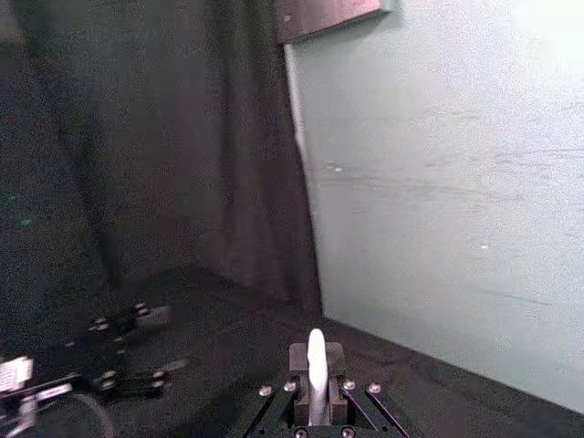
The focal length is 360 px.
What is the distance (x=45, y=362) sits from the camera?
326 mm

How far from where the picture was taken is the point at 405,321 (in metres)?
0.843

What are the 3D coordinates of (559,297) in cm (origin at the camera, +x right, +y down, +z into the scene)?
(45.8, 13.4, 60.8)

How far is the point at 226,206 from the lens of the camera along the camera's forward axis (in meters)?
0.882

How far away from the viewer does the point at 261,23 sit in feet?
2.598

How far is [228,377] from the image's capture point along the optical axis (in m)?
0.462

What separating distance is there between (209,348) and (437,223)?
49.0 cm

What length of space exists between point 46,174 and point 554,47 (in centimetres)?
87.3

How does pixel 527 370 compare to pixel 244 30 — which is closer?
pixel 527 370

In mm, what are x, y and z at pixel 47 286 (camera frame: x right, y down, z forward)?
(-484, 132, 707)

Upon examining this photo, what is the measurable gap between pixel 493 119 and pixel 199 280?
2.103ft

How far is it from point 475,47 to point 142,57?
0.617 m

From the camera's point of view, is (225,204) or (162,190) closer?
(162,190)

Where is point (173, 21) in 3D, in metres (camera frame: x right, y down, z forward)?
(-0.240, -0.404, 0.727)

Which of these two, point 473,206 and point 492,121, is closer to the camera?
point 492,121

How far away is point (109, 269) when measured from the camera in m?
0.781

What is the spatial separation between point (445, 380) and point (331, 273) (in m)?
0.565

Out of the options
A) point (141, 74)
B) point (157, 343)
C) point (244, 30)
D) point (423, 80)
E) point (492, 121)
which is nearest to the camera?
point (157, 343)

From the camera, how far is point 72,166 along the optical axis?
0.694 metres

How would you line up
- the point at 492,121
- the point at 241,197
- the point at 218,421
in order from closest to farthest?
the point at 218,421
the point at 492,121
the point at 241,197

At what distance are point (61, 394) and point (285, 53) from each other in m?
0.769

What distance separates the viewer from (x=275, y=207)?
0.910m

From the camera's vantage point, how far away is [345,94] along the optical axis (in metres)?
0.776
